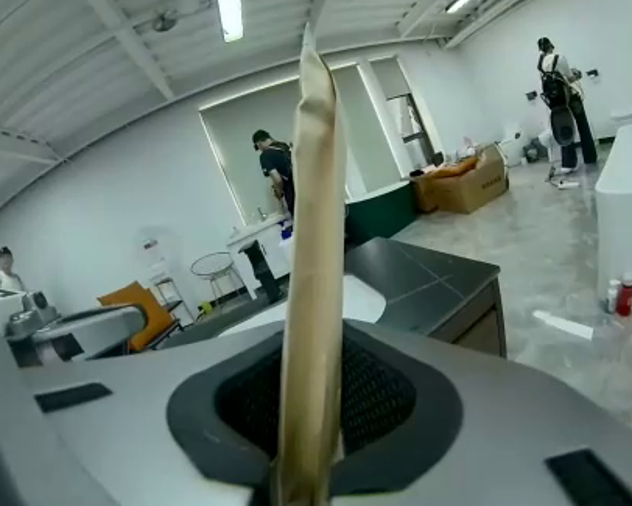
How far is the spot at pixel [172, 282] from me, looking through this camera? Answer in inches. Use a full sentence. The depth of the spot at pixel [172, 282] is 100in.
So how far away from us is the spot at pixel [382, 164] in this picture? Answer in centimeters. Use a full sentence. The camera sees the spot at pixel [382, 164] at a depth of 350cm.
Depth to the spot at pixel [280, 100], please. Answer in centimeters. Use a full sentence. Relative to the camera, the spot at pixel [280, 100] sits at a depth of 297cm.
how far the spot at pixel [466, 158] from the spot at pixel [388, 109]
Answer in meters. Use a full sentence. A straight line from the spot at pixel [466, 158] to the spot at pixel [388, 109] would be 1.65m long.
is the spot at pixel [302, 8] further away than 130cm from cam Yes.
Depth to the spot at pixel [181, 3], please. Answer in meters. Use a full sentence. The distance from the camera to the spot at pixel [181, 3] is 0.99m.
